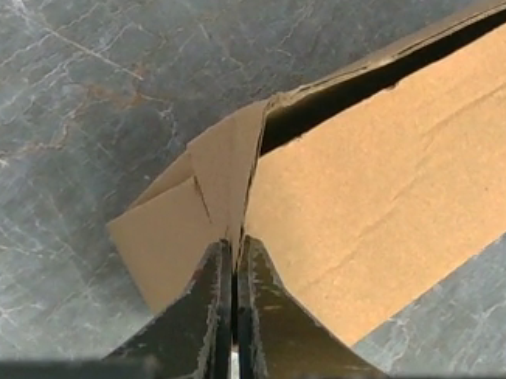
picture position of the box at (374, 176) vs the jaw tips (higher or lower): higher
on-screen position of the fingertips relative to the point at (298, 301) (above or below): above
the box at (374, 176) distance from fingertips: 2 in
